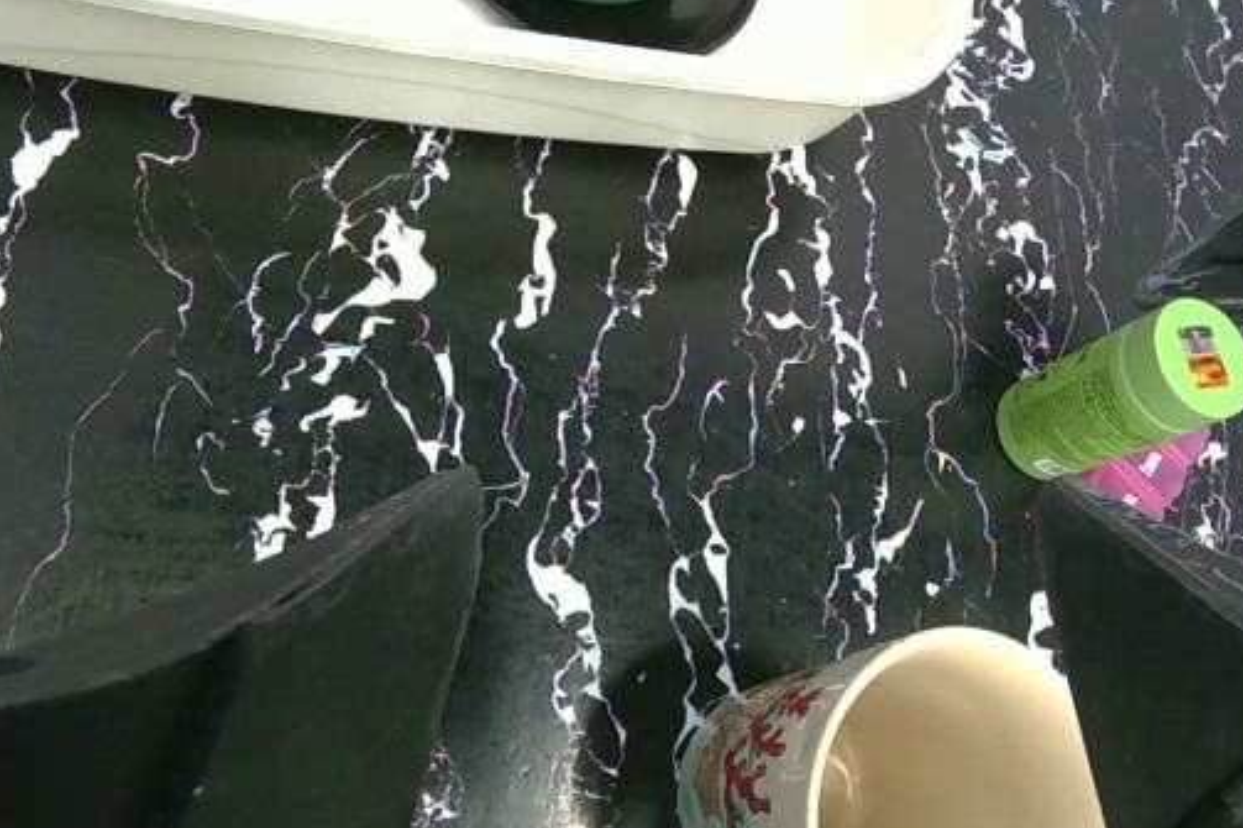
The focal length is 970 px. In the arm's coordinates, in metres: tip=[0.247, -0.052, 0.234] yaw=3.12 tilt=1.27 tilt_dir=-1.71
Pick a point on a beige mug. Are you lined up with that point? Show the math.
Beige mug: at (895, 797)
Going straight down, the gripper lands at: (530, 631)
Gap right in the image ≈ 0.125 m
Gap up in the image ≈ -0.054 m
Image right, in the arm's axes = (cos(yaw), sin(yaw)) = (cos(3.12), sin(3.12)) = (-1.000, 0.022)
Image up, in the arm's axes = (-sin(yaw), cos(yaw)) = (-0.022, -1.000)
Move = gap right × image right + gap up × image up = 0.125 × (-1.000, 0.022) + (-0.054) × (-0.022, -1.000) = (-0.124, 0.057) m
Target = tip + move = (0.247, -0.052) + (-0.124, 0.057) = (0.123, 0.005) m
Distance to move = √((-0.124)² + 0.057²) = 0.136 m
Lined up (within 0.02 m)? 0.136 ≥ 0.02, so no
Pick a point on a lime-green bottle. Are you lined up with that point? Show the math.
Lime-green bottle: at (1157, 379)
Going straight down, the gripper lands at: (530, 631)
Gap right in the image ≈ 0.207 m
Gap up in the image ≈ 0.091 m
Image right, in the arm's axes = (cos(yaw), sin(yaw)) = (cos(3.12), sin(3.12)) = (-1.000, 0.022)
Image up, in the arm's axes = (-sin(yaw), cos(yaw)) = (-0.022, -1.000)
Move = gap right × image right + gap up × image up = 0.207 × (-1.000, 0.022) + 0.091 × (-0.022, -1.000) = (-0.209, -0.086) m
Target = tip + move = (0.247, -0.052) + (-0.209, -0.086) = (0.038, -0.138) m
Distance to move = √((-0.209)² + (-0.086)²) = 0.226 m
Lined up (within 0.02 m)? 0.226 ≥ 0.02, so no
